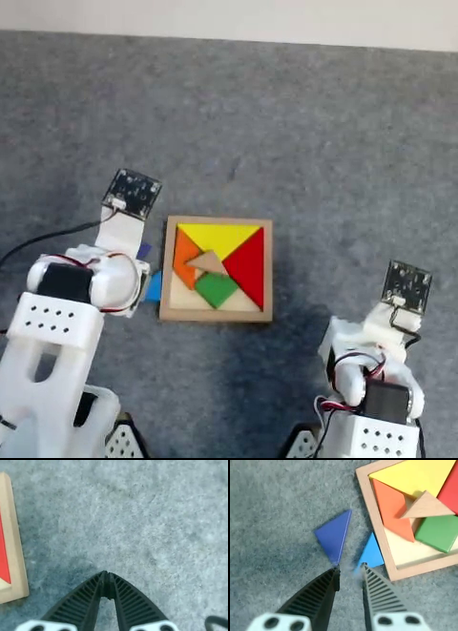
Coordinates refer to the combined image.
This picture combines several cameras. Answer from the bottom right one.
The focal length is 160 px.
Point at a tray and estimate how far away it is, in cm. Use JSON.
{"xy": [422, 565], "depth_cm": 16.0}
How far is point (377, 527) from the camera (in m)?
0.163
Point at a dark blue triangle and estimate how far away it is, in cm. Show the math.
Position in the image: (333, 536)
Endpoints: (314, 530), (345, 537)
Size in the image = sqrt((345 - 314)**2 + (537 - 530)**2) = 32 px
Actual size ~ 3.4 cm
Depth = focal length * actual size / size in the image = 160 * 3.4 / 32 = 17.0 cm
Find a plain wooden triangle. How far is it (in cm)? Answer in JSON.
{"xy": [427, 506], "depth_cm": 14.8}
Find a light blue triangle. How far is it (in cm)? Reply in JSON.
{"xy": [371, 555], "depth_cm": 16.5}
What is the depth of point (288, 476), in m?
0.183
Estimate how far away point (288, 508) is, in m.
0.185
